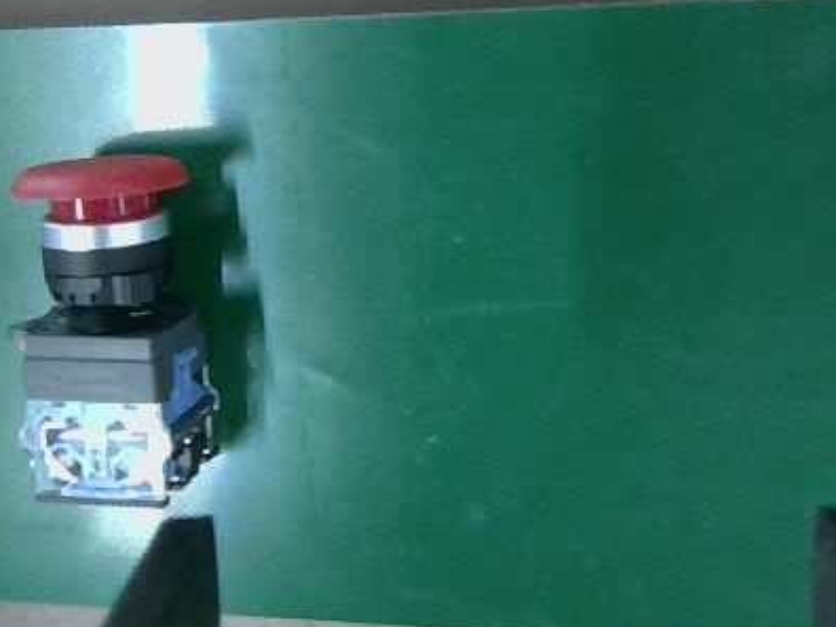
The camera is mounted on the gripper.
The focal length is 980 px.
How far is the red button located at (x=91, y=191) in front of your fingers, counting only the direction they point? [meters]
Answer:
0.069 meters.
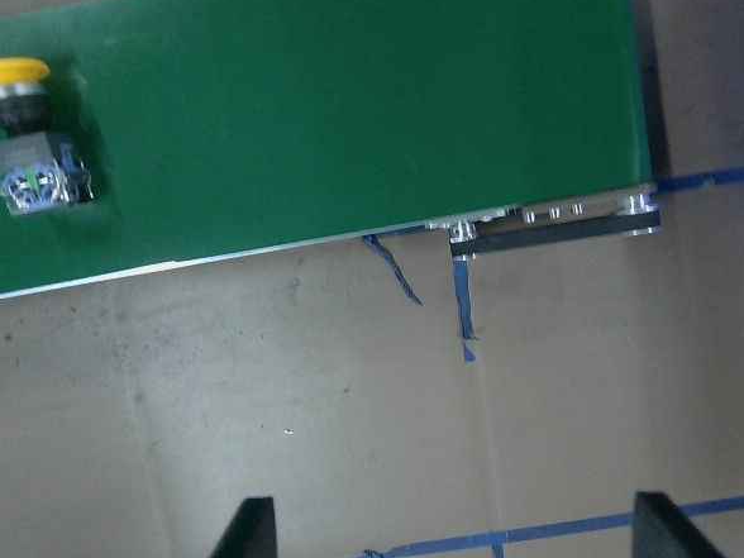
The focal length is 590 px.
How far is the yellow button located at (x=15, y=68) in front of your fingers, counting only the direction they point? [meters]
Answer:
0.173 meters.
